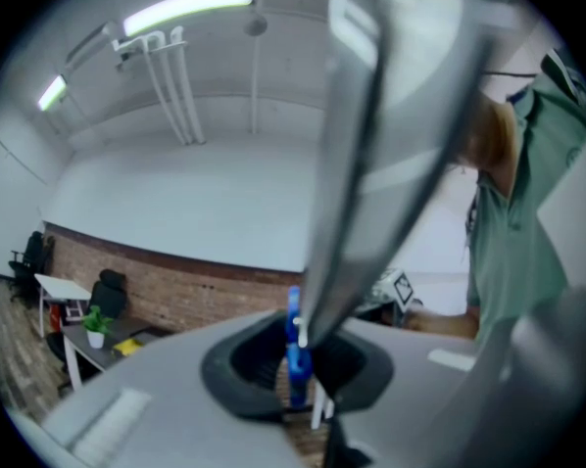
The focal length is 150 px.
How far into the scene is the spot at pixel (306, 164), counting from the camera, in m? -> 1.587 meters.
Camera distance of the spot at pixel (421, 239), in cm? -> 150.5 centimeters.
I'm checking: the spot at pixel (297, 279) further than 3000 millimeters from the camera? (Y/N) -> N.
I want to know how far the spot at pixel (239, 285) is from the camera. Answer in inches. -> 46.2 inches.
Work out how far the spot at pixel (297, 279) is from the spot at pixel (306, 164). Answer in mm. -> 1235 millimeters.
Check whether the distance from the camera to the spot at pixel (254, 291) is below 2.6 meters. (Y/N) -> Y.
